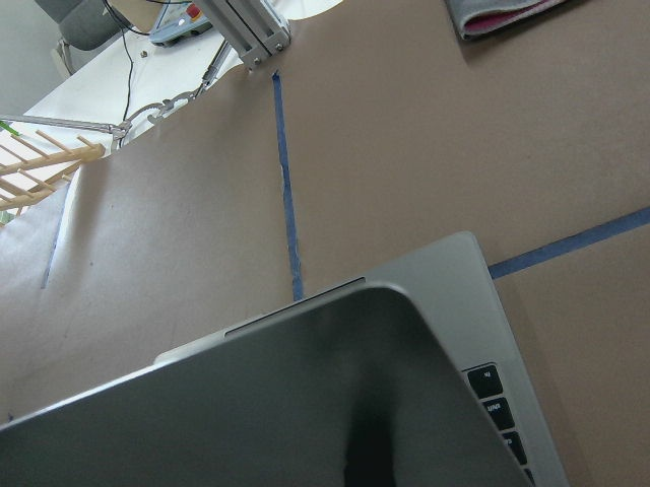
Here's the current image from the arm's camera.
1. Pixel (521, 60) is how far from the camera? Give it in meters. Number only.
0.378
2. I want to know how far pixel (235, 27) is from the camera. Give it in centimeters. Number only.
54.9
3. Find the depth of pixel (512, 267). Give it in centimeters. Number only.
30.4
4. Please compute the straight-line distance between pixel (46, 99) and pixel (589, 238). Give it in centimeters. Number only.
145.7
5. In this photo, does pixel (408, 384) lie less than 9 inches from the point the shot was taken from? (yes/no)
Yes.
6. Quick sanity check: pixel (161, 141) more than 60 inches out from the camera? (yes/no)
No.
